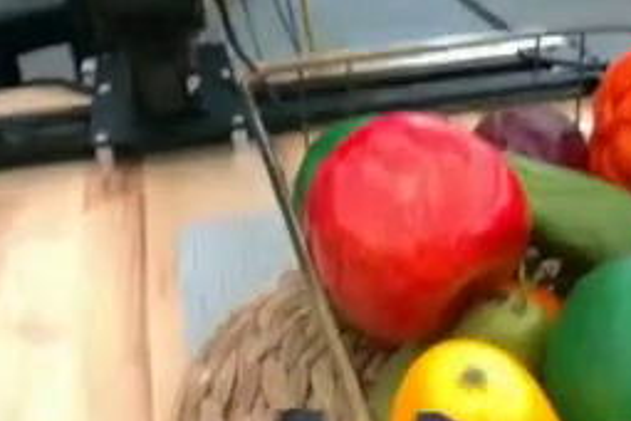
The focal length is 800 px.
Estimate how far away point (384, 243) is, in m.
0.27
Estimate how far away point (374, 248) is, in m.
0.27
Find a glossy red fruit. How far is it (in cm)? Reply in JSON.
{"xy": [416, 209], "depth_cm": 26.8}
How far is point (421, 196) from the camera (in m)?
0.27
